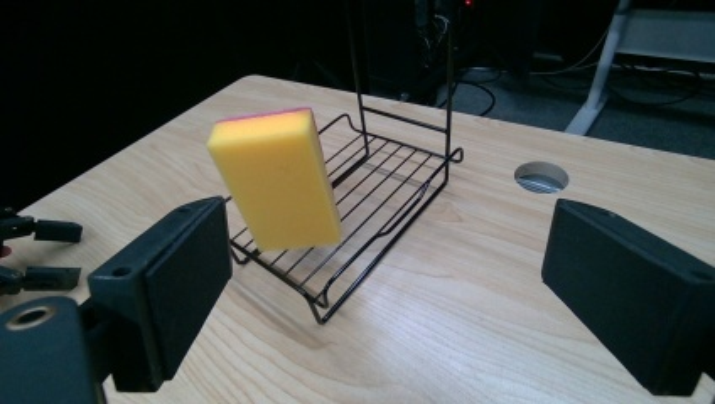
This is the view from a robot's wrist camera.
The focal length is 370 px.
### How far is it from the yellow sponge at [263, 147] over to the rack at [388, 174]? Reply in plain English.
Measured point to point, the yellow sponge at [263, 147] and the rack at [388, 174] are 7.9 inches apart.

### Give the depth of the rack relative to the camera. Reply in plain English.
From the viewpoint of this photo, the rack is 16.1 inches away.

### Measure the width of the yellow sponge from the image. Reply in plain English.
Side to side, the width of the yellow sponge is about 2.7 inches.

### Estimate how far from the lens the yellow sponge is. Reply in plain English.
The distance from the camera to the yellow sponge is 9.2 inches.

